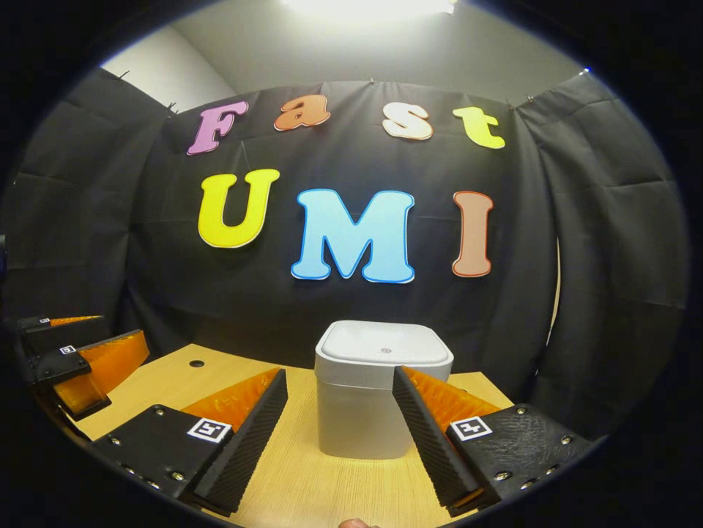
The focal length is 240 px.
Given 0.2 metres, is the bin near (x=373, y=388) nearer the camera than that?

No.

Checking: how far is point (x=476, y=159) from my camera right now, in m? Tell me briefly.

It's 0.661 metres away.

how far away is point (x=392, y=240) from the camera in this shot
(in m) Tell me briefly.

The camera is 0.635 metres from point (x=392, y=240).

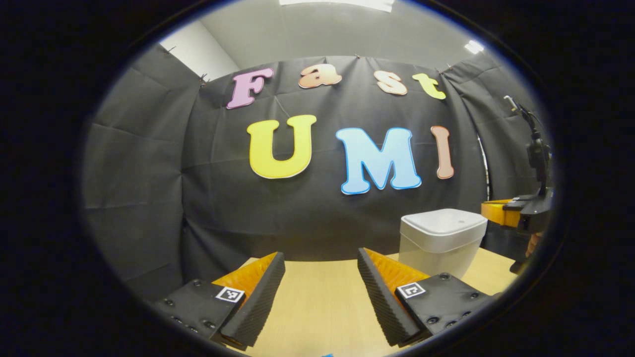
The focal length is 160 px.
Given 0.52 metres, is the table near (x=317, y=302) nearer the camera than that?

Yes.

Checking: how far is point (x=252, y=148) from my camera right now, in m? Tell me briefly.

It's 0.494 metres away.

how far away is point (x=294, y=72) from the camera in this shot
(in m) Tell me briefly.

The camera is 0.505 metres from point (x=294, y=72).

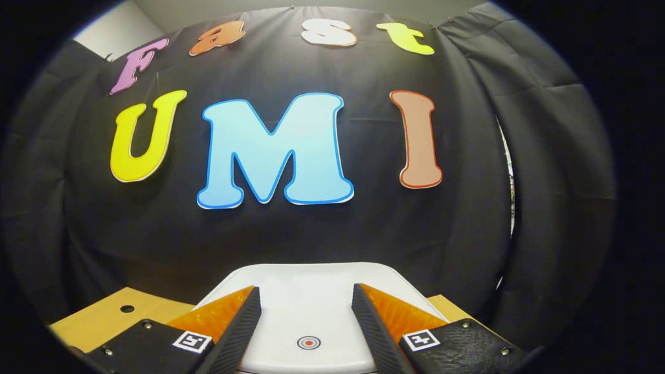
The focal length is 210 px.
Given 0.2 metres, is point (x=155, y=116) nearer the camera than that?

No.

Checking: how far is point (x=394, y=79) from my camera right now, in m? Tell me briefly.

It's 0.506 metres away.

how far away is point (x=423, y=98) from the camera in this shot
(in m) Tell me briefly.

The camera is 0.509 metres from point (x=423, y=98).

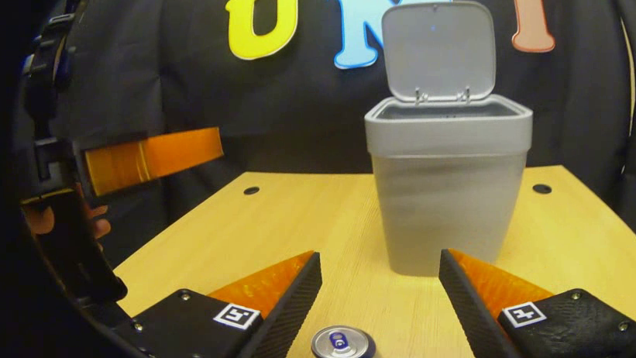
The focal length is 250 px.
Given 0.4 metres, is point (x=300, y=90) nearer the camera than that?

No.

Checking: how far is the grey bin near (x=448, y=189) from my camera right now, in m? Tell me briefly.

It's 0.249 metres away.

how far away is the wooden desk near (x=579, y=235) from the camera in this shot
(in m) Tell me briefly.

The camera is 0.250 metres from the wooden desk near (x=579, y=235).

